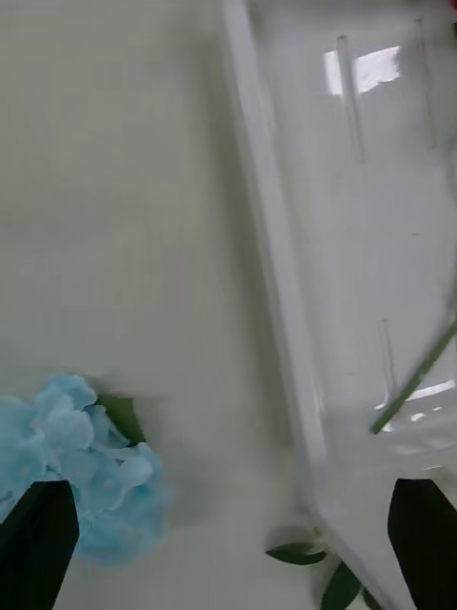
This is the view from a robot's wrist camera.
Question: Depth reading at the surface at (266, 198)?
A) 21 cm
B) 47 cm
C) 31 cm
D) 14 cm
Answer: A

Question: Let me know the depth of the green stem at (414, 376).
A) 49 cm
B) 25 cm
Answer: B

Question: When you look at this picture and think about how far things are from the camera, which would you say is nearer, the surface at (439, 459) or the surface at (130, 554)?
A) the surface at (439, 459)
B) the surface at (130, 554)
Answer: B

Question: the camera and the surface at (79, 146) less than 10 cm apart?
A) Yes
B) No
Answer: B

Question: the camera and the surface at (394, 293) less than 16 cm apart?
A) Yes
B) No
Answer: B

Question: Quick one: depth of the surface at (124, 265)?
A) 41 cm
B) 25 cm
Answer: B

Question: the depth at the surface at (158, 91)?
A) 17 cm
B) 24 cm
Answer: B

